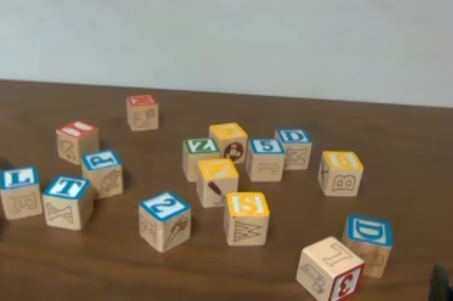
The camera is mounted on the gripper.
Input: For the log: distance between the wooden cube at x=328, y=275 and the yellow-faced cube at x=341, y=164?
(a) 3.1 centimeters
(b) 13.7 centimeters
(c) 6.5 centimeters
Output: (b) 13.7 centimeters
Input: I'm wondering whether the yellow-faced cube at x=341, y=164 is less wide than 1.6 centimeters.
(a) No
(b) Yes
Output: (a) No
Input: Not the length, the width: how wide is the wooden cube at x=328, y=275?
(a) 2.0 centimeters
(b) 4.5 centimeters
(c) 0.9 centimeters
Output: (b) 4.5 centimeters
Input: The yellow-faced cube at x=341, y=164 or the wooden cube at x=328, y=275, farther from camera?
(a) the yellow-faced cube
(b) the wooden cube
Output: (a) the yellow-faced cube
